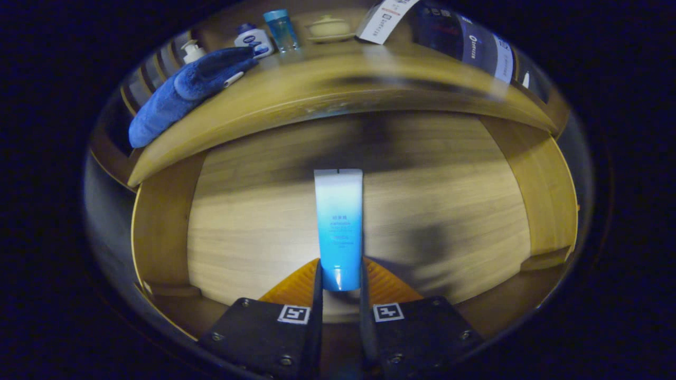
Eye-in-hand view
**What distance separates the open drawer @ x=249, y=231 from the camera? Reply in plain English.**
About 0.169 meters.

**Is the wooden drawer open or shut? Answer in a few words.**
It is open

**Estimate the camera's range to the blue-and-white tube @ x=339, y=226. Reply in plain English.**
About 0.143 meters.

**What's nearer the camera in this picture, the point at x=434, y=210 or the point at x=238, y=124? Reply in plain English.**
It's the point at x=238, y=124.

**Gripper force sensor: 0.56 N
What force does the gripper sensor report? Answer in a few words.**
0.56 N

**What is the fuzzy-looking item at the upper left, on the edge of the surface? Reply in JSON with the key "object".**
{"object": "blue cloth"}

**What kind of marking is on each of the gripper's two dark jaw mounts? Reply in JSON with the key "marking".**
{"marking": "black-and-white square fiducial marker"}

